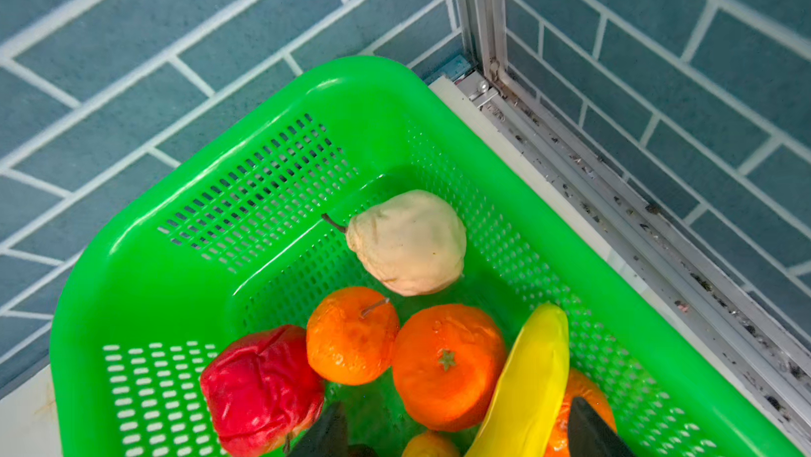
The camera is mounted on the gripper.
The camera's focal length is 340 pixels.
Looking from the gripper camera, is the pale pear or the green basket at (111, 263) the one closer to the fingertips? the pale pear
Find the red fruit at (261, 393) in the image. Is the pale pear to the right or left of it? right
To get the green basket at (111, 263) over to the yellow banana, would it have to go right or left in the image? right
